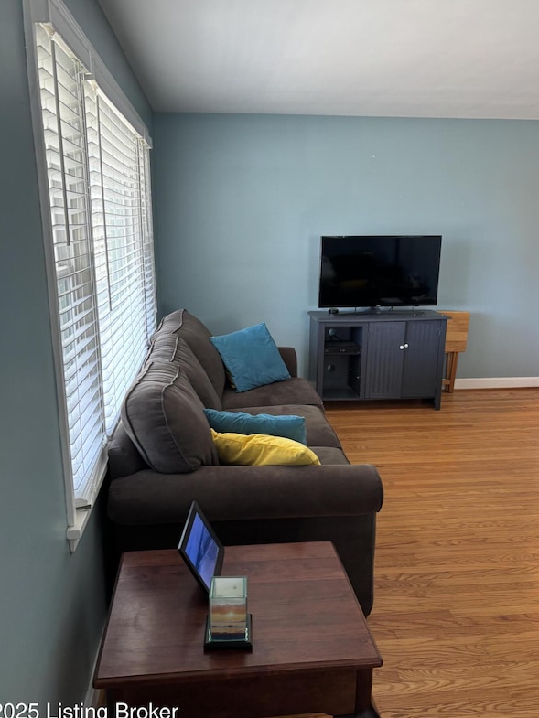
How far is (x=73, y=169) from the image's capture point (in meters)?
1.68

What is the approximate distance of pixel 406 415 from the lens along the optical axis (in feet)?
15.0

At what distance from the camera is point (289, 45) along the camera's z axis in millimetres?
2724

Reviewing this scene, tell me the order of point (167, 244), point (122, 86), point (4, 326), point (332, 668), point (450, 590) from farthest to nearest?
point (167, 244) → point (122, 86) → point (450, 590) → point (332, 668) → point (4, 326)

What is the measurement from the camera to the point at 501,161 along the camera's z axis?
15.6 ft

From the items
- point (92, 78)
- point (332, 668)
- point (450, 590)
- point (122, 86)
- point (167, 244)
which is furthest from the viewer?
point (167, 244)

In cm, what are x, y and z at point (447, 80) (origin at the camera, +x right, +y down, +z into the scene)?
(113, -177, 343)

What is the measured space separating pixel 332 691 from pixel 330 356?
11.8ft

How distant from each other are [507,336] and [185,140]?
3.43 meters

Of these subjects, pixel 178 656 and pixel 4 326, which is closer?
pixel 4 326

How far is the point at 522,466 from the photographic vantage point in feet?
11.8

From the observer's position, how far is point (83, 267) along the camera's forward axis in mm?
1781

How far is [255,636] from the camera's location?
4.31 ft

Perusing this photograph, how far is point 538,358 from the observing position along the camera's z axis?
5.22m

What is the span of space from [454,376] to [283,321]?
170 centimetres

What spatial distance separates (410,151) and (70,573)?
14.2 ft

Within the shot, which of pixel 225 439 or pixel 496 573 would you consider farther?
pixel 496 573

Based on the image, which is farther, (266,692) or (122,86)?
(122,86)

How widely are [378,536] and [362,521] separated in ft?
2.90

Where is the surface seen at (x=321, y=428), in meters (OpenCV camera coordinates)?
(0.28, 0.38, 2.91)

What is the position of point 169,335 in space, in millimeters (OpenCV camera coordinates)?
(-579, -138, 3118)

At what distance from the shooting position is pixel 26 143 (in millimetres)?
1183

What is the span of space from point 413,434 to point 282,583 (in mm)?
2859
